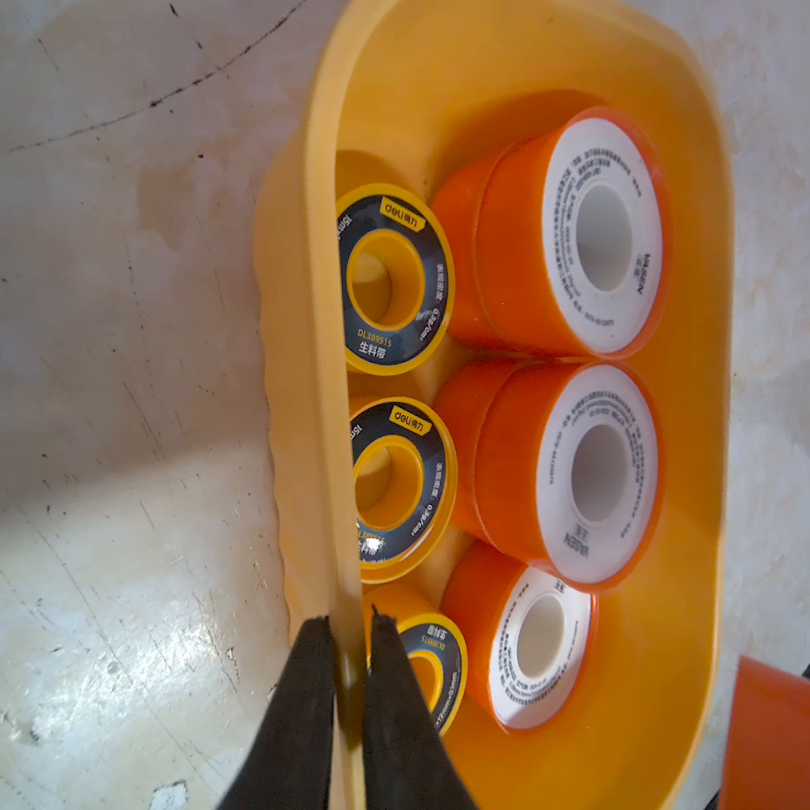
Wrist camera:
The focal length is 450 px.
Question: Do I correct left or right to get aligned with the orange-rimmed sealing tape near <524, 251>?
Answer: right

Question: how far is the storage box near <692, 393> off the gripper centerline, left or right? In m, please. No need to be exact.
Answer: right 0.13 metres

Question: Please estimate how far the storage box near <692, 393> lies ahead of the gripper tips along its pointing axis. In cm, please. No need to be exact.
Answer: 9 centimetres

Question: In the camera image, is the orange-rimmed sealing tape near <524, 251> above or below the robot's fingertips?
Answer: above

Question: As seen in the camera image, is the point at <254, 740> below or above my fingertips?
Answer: below

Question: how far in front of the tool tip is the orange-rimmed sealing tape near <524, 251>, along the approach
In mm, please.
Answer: 72 millimetres

